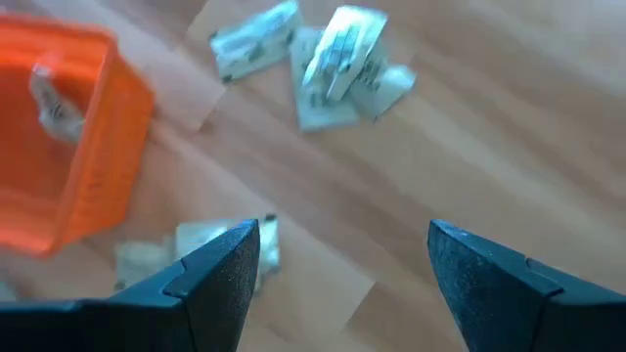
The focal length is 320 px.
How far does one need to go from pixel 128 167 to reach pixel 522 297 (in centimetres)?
20.6

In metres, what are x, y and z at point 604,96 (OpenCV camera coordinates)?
(0.160, -0.045, 0.176)

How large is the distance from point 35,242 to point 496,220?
237 mm

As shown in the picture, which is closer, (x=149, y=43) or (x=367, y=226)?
(x=367, y=226)

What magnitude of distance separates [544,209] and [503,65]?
0.086 metres

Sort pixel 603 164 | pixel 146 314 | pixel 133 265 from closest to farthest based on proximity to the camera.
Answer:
pixel 146 314 < pixel 603 164 < pixel 133 265

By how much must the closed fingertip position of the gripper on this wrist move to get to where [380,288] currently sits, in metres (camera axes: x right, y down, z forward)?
(0.025, 0.045, 0.072)

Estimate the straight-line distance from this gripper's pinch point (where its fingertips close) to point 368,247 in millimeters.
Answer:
81

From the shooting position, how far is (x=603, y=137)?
0.174m

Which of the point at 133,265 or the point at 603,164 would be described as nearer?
the point at 603,164

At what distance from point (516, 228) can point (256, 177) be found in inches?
6.00

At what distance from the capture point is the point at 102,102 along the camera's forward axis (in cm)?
15.4

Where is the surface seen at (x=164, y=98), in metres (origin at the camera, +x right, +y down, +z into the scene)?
(-0.102, -0.053, 0.211)

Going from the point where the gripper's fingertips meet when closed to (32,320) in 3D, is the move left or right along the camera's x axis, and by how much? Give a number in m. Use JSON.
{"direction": "left", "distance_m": 0.043}

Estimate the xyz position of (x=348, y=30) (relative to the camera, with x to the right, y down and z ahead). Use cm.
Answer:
(1.8, -8.8, 19.0)

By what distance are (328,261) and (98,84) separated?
5.92 inches

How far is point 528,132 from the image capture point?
18.0 cm

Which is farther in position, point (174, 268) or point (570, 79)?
point (570, 79)

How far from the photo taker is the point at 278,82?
0.661 ft

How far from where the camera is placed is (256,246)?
0.101 meters

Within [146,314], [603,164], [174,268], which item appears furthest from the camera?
[603,164]

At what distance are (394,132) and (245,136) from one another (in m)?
0.092

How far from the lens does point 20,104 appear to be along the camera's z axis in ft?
0.724

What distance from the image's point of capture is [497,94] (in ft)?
0.603

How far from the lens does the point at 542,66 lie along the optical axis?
182 millimetres

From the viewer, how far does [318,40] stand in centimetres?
19.8

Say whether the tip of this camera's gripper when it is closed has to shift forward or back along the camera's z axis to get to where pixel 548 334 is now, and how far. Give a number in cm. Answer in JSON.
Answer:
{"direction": "back", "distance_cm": 5.0}
